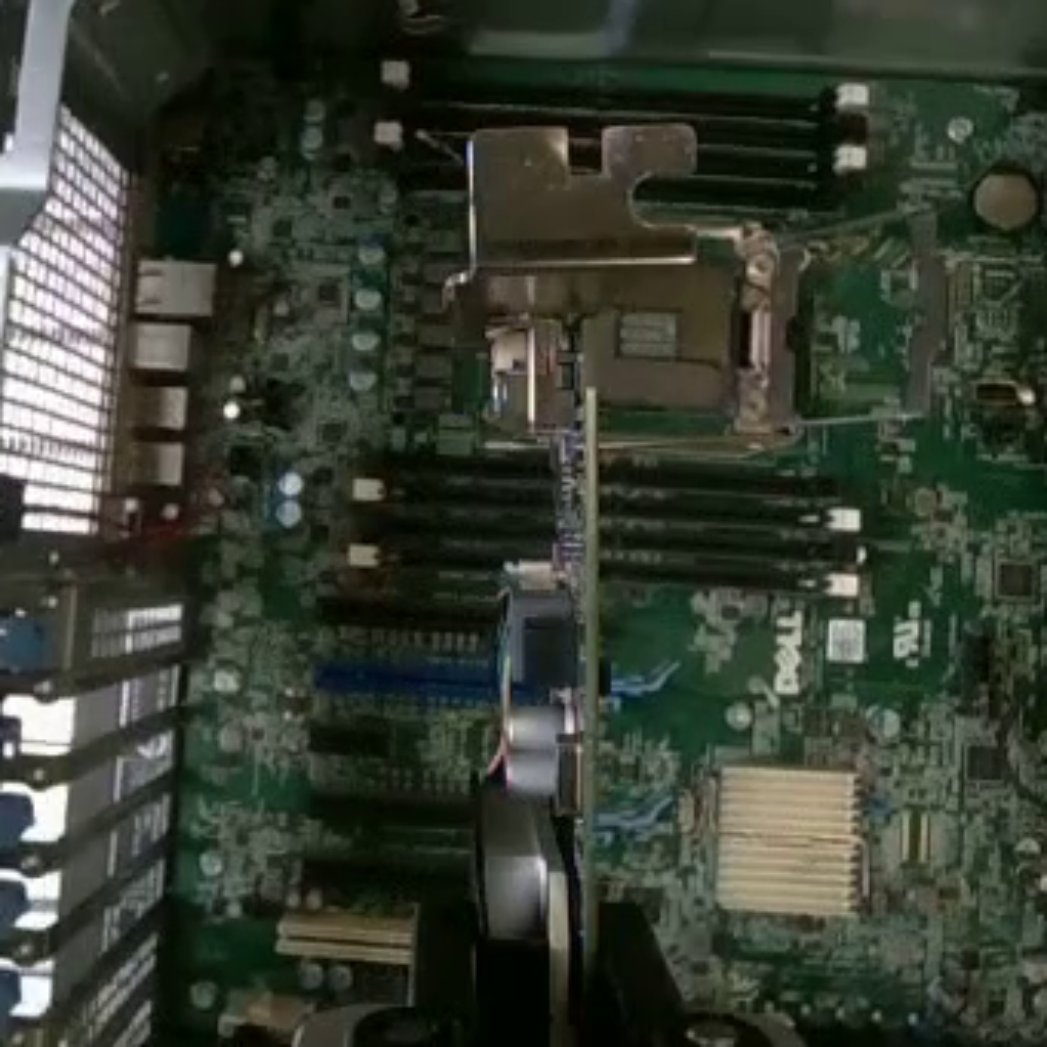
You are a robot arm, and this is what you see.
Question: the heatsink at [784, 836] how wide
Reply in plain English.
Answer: The span of the heatsink at [784, 836] from edge to edge is 44 mm.

